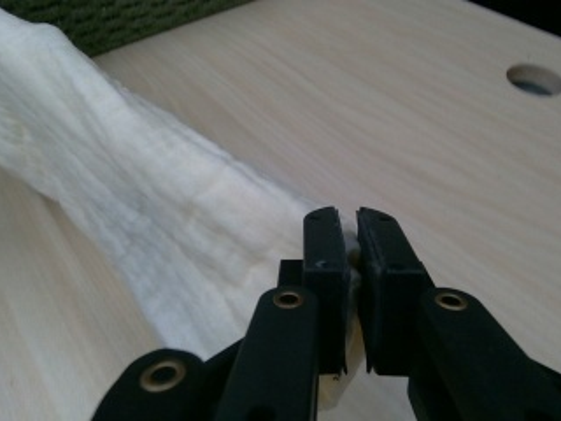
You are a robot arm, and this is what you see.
[request] What is the depth value of the spot at pixel column 190, row 190? (Unit: centimetres)
[reply] Approx. 11.7 centimeters
[request] Is it the cloth at pixel column 113, row 192 or the spot at pixel column 347, row 279 that's farther from the camera?
[reply] The cloth at pixel column 113, row 192
[request] Which of these is closer to the viewer: the spot at pixel column 114, row 141 or the spot at pixel column 111, row 292?
[reply] The spot at pixel column 114, row 141
[request] what is distance of the spot at pixel column 202, row 42 to the camera
(Unit: centimetres)
[reply] Approx. 37.3 centimeters
[request] Which is further into the scene, the spot at pixel column 418, row 251 or the spot at pixel column 419, row 272?
[reply] The spot at pixel column 418, row 251
